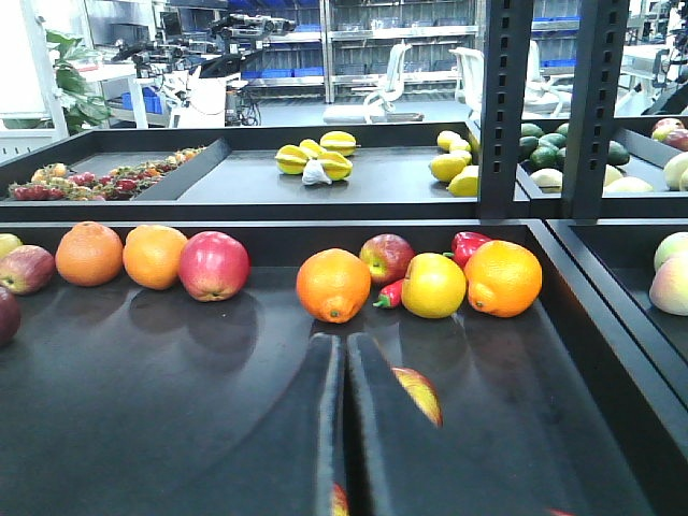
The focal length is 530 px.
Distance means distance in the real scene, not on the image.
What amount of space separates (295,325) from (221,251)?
0.144 metres

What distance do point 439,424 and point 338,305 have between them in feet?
0.775

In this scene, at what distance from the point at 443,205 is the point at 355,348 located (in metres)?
0.812

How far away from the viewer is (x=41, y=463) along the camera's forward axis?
478 millimetres

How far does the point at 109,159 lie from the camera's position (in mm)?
1566

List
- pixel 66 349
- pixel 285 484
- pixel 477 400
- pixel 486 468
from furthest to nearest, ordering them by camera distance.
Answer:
pixel 66 349, pixel 477 400, pixel 486 468, pixel 285 484

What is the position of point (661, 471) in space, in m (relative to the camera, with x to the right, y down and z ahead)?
(0.235, 0.169, 0.397)

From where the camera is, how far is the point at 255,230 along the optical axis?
0.828 metres

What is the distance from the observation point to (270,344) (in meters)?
0.642

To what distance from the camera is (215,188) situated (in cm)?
126.0

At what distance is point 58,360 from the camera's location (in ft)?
2.075

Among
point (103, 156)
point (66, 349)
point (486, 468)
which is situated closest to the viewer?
point (486, 468)

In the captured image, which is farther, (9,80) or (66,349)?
(9,80)

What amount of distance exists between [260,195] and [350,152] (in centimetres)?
37.8

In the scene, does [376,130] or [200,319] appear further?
[376,130]

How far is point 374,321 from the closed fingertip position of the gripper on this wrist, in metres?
0.567

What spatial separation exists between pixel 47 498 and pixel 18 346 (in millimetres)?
283

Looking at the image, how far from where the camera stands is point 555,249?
695 millimetres

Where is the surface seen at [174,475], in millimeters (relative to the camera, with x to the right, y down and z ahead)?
(-145, 199, 459)

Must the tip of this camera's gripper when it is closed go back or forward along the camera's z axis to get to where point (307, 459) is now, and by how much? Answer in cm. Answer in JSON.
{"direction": "back", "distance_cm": 5.0}

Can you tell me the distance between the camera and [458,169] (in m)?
1.183

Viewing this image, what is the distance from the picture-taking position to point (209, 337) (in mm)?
663

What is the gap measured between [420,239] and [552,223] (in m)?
0.191

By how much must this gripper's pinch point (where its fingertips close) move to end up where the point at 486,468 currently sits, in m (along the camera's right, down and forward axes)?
(0.121, 0.161, 0.334)

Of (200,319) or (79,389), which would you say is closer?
(79,389)

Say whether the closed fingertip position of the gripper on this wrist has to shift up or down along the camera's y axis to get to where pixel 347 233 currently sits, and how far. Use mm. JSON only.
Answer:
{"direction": "up", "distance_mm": 44}

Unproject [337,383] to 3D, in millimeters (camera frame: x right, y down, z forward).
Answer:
(-1, 25, 94)
